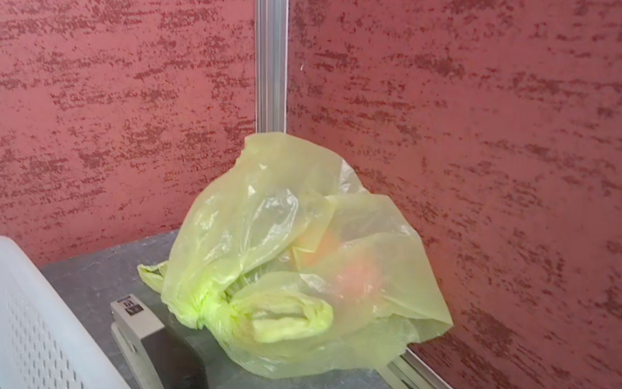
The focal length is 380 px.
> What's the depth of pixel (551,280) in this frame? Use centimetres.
30.8
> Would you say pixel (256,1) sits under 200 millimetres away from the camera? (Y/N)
N
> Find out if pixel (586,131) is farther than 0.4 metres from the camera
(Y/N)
N
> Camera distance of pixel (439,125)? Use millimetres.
357
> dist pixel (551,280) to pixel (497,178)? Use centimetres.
7.3
